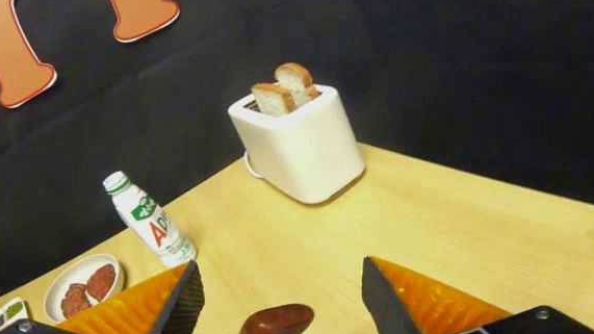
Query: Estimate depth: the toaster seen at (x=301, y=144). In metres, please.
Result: ~0.416 m
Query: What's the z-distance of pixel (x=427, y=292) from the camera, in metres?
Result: ~0.116 m
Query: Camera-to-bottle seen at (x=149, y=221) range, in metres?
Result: ~0.422 m
